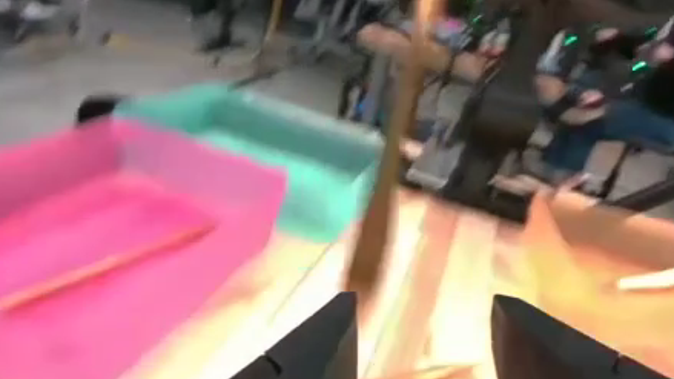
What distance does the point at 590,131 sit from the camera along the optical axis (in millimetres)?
2248

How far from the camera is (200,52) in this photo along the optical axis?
4.439 metres

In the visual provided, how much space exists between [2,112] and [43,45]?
1.390 m

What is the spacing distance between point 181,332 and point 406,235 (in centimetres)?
26.4

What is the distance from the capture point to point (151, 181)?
50.5 centimetres

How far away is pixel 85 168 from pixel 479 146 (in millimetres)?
427

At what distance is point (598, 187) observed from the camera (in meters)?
2.577

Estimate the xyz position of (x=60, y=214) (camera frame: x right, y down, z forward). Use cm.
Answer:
(-23.8, 2.2, 44.9)

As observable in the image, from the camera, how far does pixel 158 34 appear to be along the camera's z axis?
4.682m

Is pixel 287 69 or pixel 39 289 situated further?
pixel 287 69

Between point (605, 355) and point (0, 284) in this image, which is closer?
point (605, 355)

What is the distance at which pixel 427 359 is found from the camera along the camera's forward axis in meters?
0.363

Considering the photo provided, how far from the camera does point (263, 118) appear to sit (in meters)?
0.656

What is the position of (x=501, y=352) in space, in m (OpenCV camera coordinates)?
(0.032, 0.032, 0.093)

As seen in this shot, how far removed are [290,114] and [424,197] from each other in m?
0.200

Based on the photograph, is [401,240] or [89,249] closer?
[89,249]

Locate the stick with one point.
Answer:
(398, 118)

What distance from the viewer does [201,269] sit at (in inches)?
14.07
